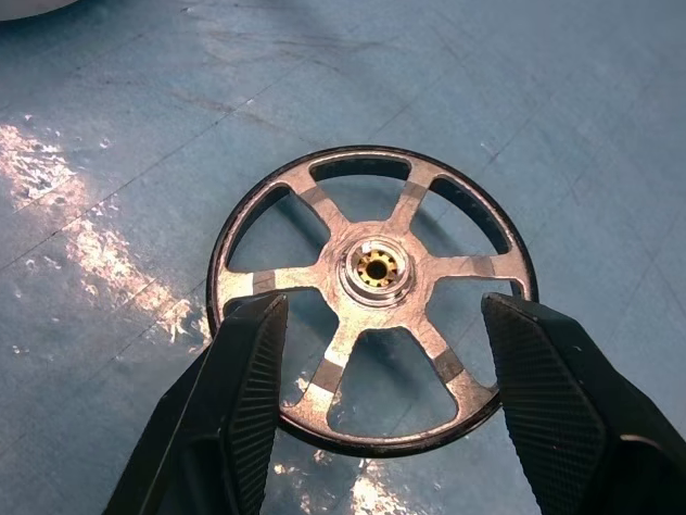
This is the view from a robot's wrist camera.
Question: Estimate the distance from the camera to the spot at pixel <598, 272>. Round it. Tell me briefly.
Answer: Close to 17 centimetres.

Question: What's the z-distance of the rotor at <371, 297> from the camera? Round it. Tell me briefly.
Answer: Looks like 11 centimetres.

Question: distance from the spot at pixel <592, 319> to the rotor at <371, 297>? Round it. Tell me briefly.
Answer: Roughly 10 centimetres.

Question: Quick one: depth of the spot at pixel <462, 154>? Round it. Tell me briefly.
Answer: Looks like 17 centimetres.

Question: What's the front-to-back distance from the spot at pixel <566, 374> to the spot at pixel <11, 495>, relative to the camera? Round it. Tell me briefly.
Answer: The spot at pixel <11, 495> sits 3 centimetres further back.

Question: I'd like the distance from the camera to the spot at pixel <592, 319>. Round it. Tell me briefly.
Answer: 16 centimetres or so.

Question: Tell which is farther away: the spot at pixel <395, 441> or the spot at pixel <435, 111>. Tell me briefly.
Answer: That would be the spot at pixel <435, 111>.

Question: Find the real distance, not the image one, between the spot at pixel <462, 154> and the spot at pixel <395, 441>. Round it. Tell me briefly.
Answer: 11 centimetres

